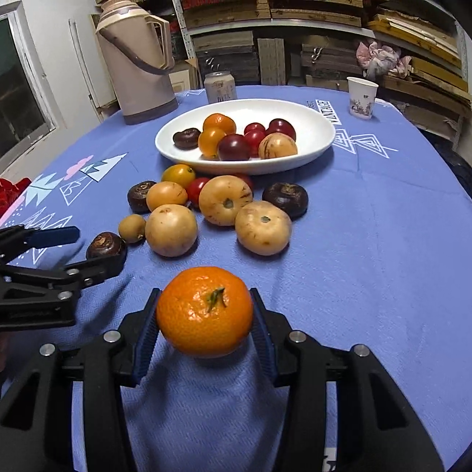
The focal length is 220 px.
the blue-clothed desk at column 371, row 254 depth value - 15 centimeters
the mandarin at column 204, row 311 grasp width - 5 centimeters
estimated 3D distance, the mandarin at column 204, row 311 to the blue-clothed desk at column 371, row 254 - 15 centimeters
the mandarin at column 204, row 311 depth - 9 centimeters
